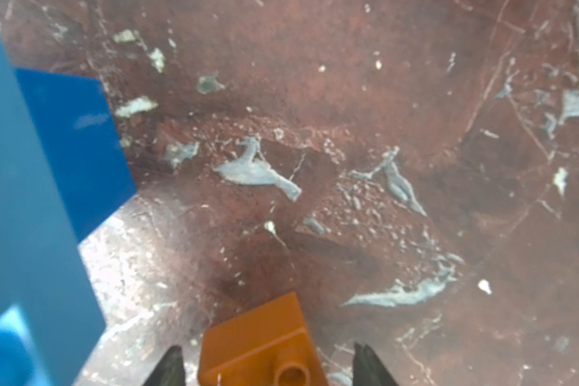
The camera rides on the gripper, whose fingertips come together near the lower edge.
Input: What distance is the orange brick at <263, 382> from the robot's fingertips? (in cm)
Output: 0.6 centimeters
